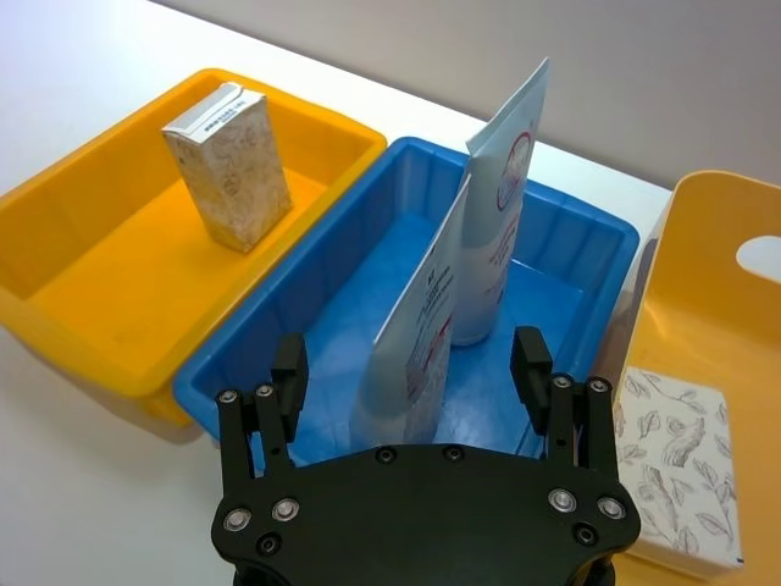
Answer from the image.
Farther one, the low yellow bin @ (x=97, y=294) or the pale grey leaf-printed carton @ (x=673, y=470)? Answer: The low yellow bin.
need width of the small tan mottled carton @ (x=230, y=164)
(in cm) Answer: Around 6.6 centimeters.
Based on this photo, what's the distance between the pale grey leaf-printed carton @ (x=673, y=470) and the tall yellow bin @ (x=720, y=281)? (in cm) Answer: Around 13.3 centimeters.
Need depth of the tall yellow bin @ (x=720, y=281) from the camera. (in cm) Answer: Around 30.9 centimeters.
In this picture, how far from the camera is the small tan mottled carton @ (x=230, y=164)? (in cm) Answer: Around 30.3 centimeters.
